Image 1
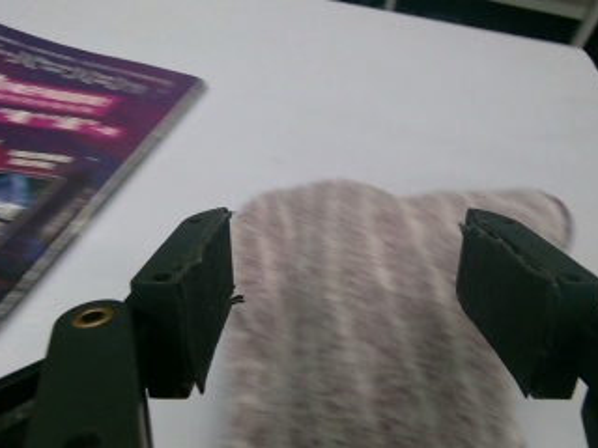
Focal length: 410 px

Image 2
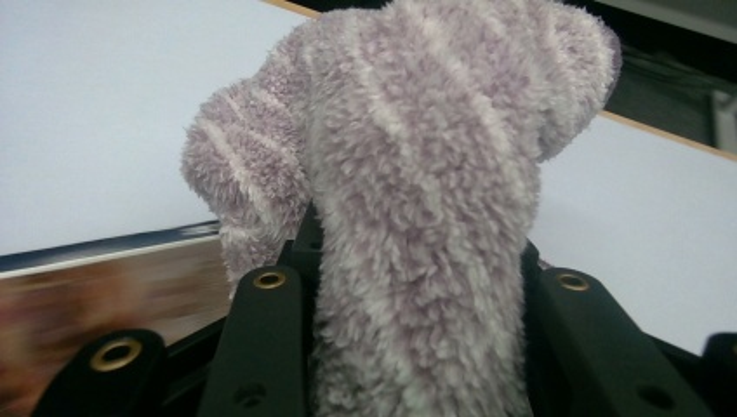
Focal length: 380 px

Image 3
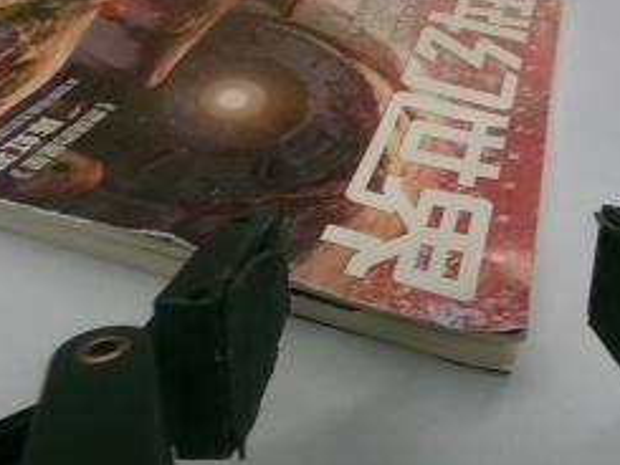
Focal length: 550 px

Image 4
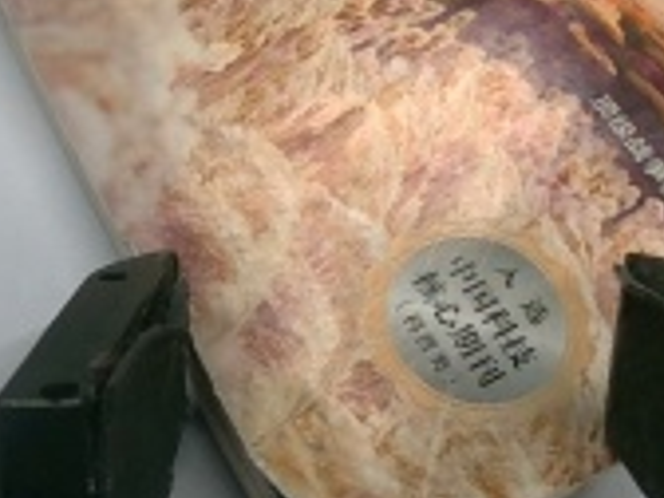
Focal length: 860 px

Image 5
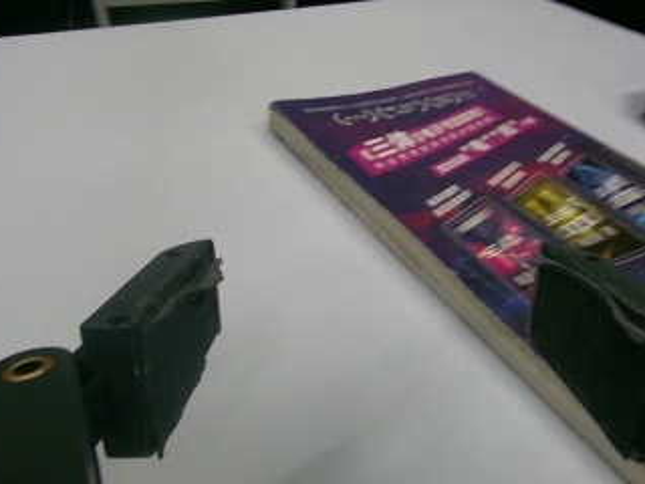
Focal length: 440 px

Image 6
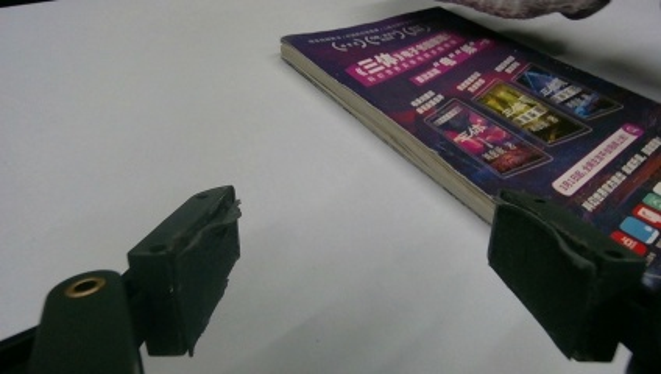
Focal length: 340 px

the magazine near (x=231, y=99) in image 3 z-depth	18.3 cm.
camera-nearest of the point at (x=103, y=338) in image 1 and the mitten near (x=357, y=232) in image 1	The point at (x=103, y=338) in image 1.
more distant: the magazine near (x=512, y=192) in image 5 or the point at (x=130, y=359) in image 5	The magazine near (x=512, y=192) in image 5.
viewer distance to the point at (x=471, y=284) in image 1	9.7 cm.
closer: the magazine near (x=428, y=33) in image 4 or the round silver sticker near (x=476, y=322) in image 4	The round silver sticker.
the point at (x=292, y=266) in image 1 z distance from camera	20.0 cm.
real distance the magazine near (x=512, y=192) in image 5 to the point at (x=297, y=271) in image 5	12.6 cm.
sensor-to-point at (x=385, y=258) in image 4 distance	10.2 cm.
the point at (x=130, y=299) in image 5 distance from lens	7.4 cm.
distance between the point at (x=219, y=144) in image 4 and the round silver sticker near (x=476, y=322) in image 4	4.0 cm.
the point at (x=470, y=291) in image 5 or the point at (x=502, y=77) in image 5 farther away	The point at (x=502, y=77) in image 5.
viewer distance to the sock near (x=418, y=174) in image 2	7.2 cm.
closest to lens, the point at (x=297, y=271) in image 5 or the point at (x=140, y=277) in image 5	The point at (x=140, y=277) in image 5.
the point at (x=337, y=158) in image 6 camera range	19.0 cm.
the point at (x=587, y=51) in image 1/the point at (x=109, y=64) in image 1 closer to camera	The point at (x=109, y=64) in image 1.
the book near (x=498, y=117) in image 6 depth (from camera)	21.4 cm.
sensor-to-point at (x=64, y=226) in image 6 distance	15.0 cm.
